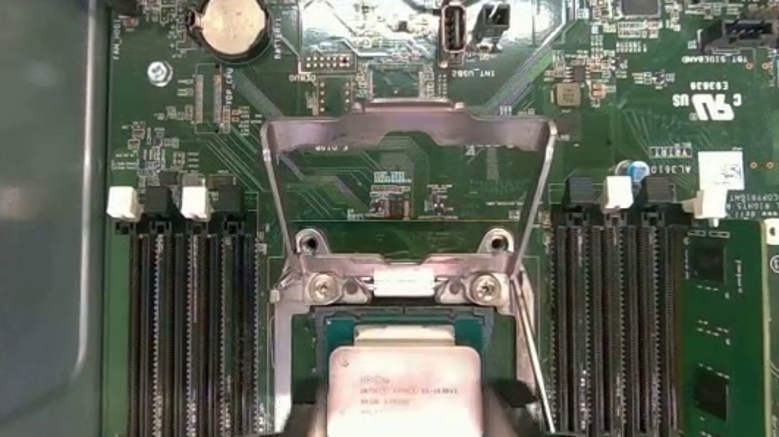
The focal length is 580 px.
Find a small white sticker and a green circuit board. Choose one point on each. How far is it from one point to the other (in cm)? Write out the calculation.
Small white sticker: at (718, 166), depth: about 17.1 cm
Green circuit board: at (624, 47), depth: about 17.4 cm
Gap in the image plane: about 4.5 cm
Depth gap = 17.4 - 17.1 = 0.3 cm
Distance = sqrt(gap in the image plane^2 + depth gap^2) = sqrt(4.5^2 + 0.3^2) = 4.5 cm
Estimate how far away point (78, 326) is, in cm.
16.5
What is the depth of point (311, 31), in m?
0.178
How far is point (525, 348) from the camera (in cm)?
16.8
